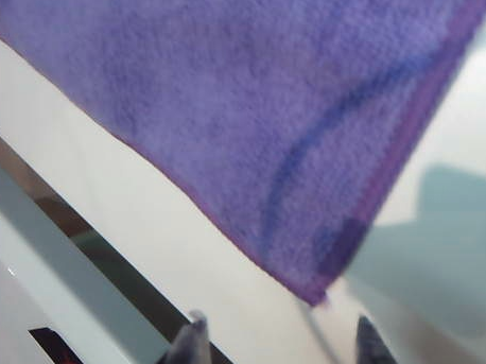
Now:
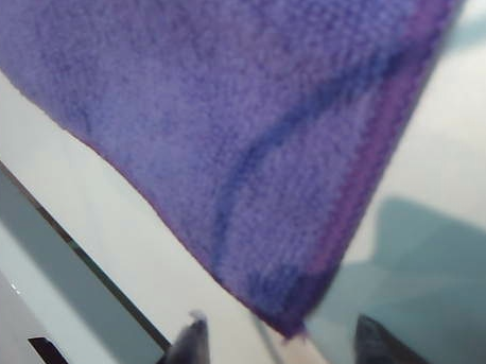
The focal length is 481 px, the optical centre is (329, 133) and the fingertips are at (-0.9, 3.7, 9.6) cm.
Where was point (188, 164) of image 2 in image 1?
[232, 161]
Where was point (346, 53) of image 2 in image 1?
[385, 76]
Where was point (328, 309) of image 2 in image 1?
[354, 275]
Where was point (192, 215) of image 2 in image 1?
[233, 204]
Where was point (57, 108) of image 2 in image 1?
[108, 113]
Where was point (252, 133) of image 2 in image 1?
[294, 136]
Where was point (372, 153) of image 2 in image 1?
[397, 152]
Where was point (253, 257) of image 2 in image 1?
[288, 237]
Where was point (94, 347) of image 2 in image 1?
[101, 335]
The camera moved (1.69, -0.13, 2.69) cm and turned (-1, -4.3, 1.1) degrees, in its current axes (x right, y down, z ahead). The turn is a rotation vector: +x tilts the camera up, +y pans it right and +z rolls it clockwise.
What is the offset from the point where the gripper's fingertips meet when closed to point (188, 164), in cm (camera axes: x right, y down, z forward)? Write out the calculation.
Match in image 1: (232, 161)
Lens distortion: small
Corrected for the turn = (232, 161) rotated by (1, 4.3, -1.1) degrees = (270, 154)
Disparity in x = 270 - 188 = 82 px
Pixels from centre = 270 - 329 = -59 px
Depth = (focal length * move right - pixels from centre * move ahead) / disparity = (481 * 1.69 - (-59) * 2.69) / 82 = (812.89 - (-158.71)) / 82 = 971.6 / 82 = 11.8 cm
Right of the camera = (x - centre x) * depth / focal length = (188 - 329) * 11.8 / 481 = -3.5 cm
Down from the camera = (y - centre y) * depth / focal length = (164 - 133) * 11.8 / 481 = 0.8 cm
From the fingertips = (right, down, depth) - fingertips = (-3.5, 0.8, 11.8) - (-0.9, 3.7, 9.6) = (-2.6, -2.9, 2.2) cm
Would the fingertips close on that exact spot? no
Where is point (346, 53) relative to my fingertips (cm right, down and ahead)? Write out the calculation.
Match in image 1: (385, 76)
Lens distortion: small
Corrected for the turn = (385, 76) rotated by (1, 4.3, -1.1) degrees = (421, 65)
Disparity in x = 421 - 346 = 75 px
Pixels from centre = 421 - 329 = 92 px
Depth = (focal length * move right - pixels from centre * move ahead) / disparity = (481 * 1.69 - 92 * 2.69) / 75 = (812.89 - 247.48) / 75 = 565.41 / 75 = 7.5 cm
Right of the camera = (x - centre x) * depth / focal length = (346 - 329) * 7.5 / 481 = 0.3 cm
Down from the camera = (y - centre y) * depth / focal length = (53 - 133) * 7.5 / 481 = -1.2 cm
From the fingertips = (right, down, depth) - fingertips = (0.3, -1.2, 7.5) - (-0.9, 3.7, 9.6) = (1.2, -4.9, -2.1) cm
Would the fingertips close on that exact spot? no
